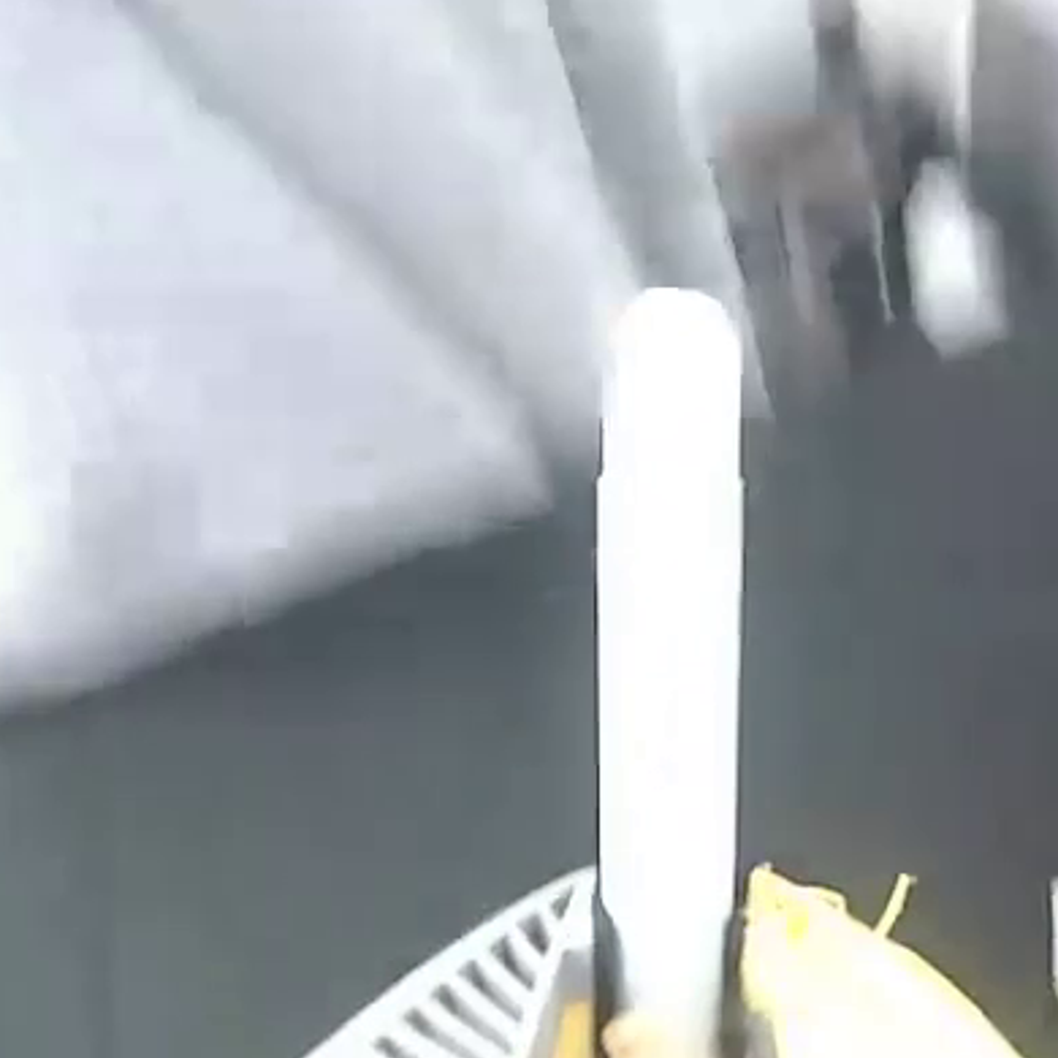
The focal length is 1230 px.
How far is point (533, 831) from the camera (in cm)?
37.2
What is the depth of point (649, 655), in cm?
12.1
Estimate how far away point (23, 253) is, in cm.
38.2
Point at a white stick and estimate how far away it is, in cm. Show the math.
Position in the image: (671, 432)
Endpoints: (600, 788), (733, 788)
Apparent span = 733 - 600 = 133 px
Physical span ≈ 1.4 cm
Distance from the camera = focal length · physical span / apparent span = 1230 · 1.4 / 133 = 12.9 cm
